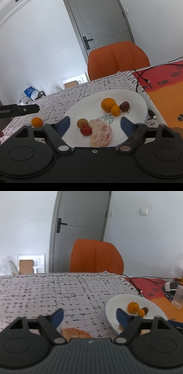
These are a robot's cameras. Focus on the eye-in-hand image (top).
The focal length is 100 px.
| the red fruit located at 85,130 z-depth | 0.214 meters |
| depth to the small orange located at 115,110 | 0.240 meters |
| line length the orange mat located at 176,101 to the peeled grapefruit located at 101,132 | 0.215 meters |
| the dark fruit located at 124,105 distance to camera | 0.239 meters |
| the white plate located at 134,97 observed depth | 0.240 meters |
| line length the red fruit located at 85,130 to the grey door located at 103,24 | 1.685 meters |
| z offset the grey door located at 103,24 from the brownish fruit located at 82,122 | 1.185 meters |
